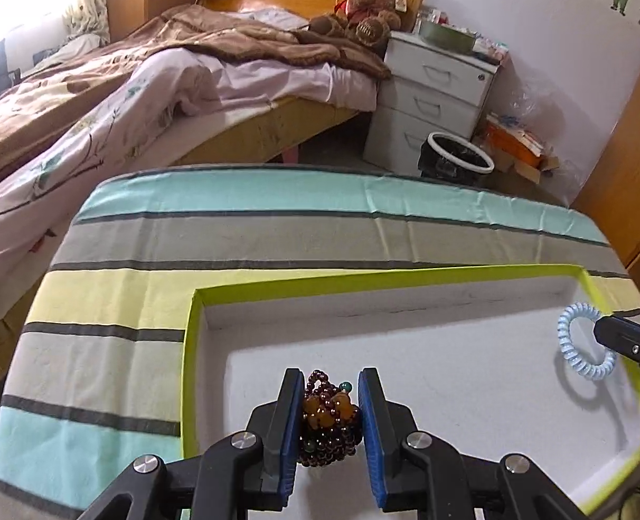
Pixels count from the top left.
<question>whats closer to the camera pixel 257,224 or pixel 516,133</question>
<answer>Pixel 257,224, I think.</answer>
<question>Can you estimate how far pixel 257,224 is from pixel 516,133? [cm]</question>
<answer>Roughly 137.8 cm.</answer>
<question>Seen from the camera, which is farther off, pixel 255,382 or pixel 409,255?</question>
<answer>I'd go with pixel 409,255.</answer>
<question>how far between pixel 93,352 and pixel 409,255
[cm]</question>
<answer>Somewhere around 21.2 cm.</answer>
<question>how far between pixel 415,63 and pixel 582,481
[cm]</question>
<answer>Close to 120.2 cm.</answer>
